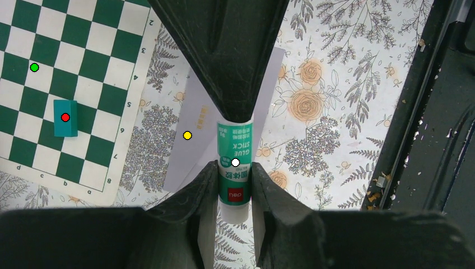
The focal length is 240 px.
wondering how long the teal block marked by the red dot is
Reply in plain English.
I'd put the teal block marked by the red dot at 5.0 cm.

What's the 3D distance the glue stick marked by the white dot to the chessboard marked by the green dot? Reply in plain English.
Around 36.5 cm, point to point.

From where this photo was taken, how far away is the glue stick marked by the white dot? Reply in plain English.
Maybe 12.6 cm.

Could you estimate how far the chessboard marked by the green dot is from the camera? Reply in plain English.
It's 33.1 cm away.

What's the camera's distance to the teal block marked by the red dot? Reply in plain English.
It's about 31.9 cm away.

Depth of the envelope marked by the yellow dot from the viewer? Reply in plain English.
Somewhere near 32.1 cm.

